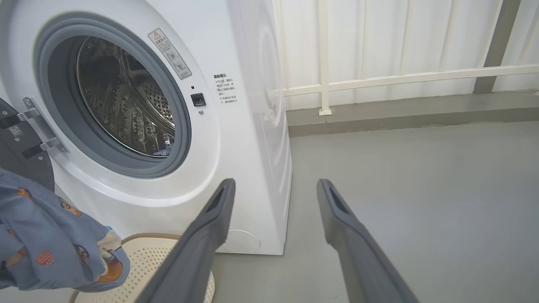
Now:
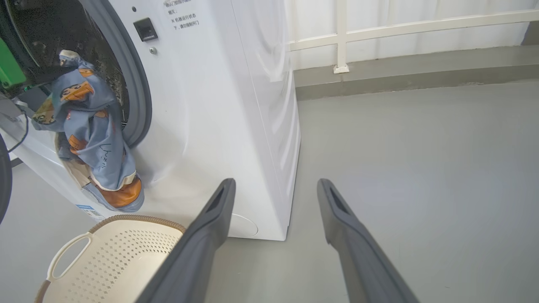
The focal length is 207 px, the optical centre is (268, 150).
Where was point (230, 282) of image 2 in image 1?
[236, 291]
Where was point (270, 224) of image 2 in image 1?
[271, 238]
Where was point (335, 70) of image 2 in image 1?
[320, 113]
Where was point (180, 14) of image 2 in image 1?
[226, 95]
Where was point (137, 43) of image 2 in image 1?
[190, 107]
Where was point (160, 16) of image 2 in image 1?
[213, 95]
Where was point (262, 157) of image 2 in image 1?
[268, 183]
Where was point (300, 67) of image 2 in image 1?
[290, 108]
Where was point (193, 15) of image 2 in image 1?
[234, 96]
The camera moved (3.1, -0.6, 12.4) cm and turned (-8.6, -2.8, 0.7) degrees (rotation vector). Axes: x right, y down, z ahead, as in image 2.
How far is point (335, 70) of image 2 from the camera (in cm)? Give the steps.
In image 1: (320, 113)
Lens distortion: small
Corrected for the turn = (320, 113) rotated by (8.6, 2.8, -0.7) degrees = (333, 78)
Shift in y = 78 - 70 = 8 px, too small to triangulate
Depth by eye ≈ 93.7 cm
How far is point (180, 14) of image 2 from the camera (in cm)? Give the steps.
In image 1: (226, 95)
Lens distortion: small
Corrected for the turn = (226, 95) rotated by (8.6, 2.8, -0.7) degrees = (234, 61)
Shift in x = 234 - 180 = 54 px
Pixels from centre = 234 - 268 = -34 px
Depth = (focal length * move right - pixels from centre * move ahead) / shift = (207 * 3.1 - (-34) * 12.4) / 54 = (641.7 - (-421.6)) / 54 = 1063.3 / 54 = 19.7 cm
